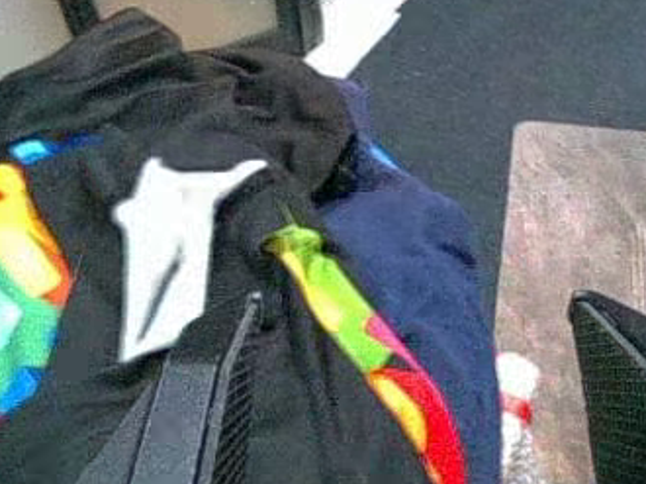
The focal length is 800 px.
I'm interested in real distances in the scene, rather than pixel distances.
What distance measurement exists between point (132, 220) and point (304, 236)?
0.248 feet

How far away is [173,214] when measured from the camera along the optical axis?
0.917 feet

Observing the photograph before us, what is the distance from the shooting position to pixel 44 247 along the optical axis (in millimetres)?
292

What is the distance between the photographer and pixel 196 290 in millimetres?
260

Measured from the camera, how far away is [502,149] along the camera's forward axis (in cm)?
107.9

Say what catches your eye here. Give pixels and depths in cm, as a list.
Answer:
- clothes (104, 343): 26.0 cm

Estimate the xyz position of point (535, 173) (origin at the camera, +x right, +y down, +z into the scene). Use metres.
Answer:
(0.282, -0.090, 1.047)

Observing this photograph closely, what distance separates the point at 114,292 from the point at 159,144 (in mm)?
84

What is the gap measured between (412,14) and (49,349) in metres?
1.123

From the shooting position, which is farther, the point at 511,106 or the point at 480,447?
the point at 511,106

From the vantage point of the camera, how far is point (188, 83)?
1.316 feet

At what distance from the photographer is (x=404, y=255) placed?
0.337 metres

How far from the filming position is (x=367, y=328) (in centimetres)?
29.8

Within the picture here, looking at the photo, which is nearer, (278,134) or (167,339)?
(167,339)

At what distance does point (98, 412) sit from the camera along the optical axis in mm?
236

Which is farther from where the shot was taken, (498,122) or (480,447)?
(498,122)

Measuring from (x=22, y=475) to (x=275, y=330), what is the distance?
88 mm

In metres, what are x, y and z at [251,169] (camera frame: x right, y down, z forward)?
(-0.027, -0.028, 0.305)
